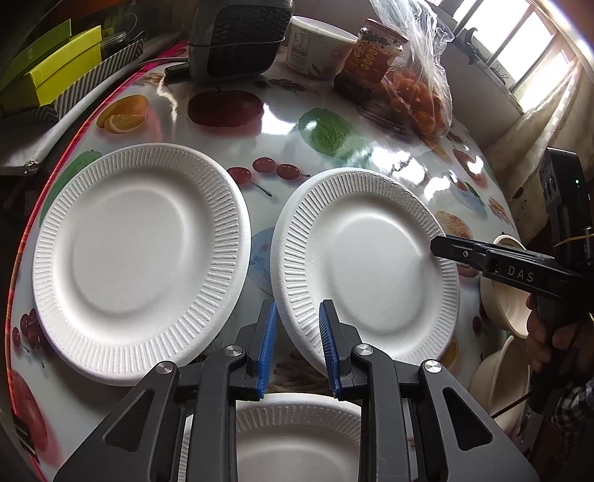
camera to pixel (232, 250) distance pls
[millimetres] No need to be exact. 128 mm
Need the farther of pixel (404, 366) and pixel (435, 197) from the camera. pixel (435, 197)
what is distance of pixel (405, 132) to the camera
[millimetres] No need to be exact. 289 mm
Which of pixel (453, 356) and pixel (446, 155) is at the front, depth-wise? pixel (453, 356)
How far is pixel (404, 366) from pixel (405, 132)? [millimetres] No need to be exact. 339 mm
